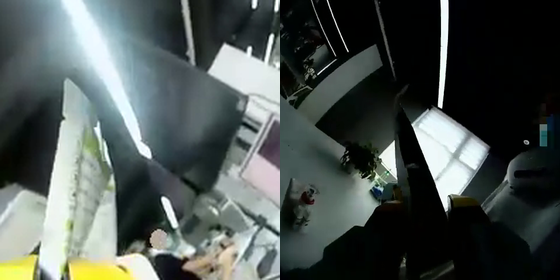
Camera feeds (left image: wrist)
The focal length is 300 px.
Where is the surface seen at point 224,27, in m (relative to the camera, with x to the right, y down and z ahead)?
(1.479, -1.782, 4.593)

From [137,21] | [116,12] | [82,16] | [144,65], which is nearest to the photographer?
[144,65]

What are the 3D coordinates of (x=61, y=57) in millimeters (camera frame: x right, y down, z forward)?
(-699, -762, 2604)

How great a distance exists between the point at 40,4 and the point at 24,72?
24.13 inches

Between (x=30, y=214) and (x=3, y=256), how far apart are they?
60.1 cm

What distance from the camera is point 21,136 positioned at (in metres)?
2.680

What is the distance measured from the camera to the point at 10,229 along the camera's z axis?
101.32 inches

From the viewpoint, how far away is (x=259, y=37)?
5.547 metres

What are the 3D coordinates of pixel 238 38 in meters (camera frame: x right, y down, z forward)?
(1.931, -1.805, 5.199)

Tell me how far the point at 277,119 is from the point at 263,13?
569.1cm

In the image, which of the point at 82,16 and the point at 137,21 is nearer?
the point at 82,16

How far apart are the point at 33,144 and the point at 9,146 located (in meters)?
0.275

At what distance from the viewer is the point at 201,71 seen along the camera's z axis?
0.626 metres

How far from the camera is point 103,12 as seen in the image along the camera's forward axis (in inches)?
102.96

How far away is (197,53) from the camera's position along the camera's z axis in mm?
4335

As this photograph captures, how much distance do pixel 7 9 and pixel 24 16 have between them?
0.170 metres

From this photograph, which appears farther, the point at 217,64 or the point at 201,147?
the point at 217,64

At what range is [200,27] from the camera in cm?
403.5

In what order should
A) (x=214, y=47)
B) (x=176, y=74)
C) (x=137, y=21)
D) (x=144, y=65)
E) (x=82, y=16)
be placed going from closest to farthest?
1. (x=176, y=74)
2. (x=144, y=65)
3. (x=82, y=16)
4. (x=137, y=21)
5. (x=214, y=47)

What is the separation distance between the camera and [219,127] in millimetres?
723

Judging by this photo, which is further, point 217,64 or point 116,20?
point 217,64

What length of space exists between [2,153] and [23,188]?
0.407 metres

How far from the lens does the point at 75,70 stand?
2.800 m
